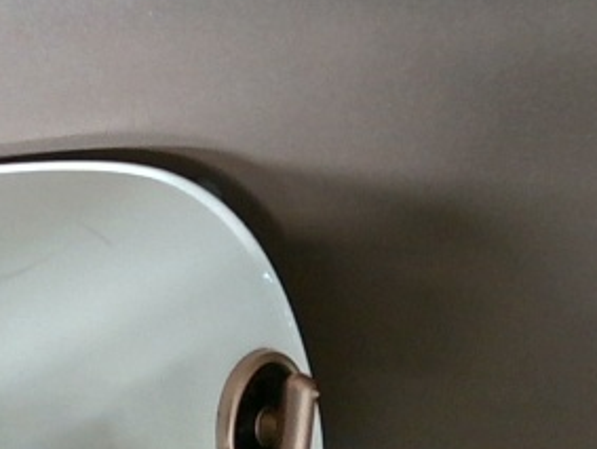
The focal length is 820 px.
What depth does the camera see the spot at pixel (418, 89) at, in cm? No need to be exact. 20
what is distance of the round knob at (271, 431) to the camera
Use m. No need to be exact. 0.21
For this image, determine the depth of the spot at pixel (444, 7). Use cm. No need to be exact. 19
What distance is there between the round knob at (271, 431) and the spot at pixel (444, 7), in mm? 114
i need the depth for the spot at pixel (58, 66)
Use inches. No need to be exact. 10
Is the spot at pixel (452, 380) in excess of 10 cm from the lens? yes
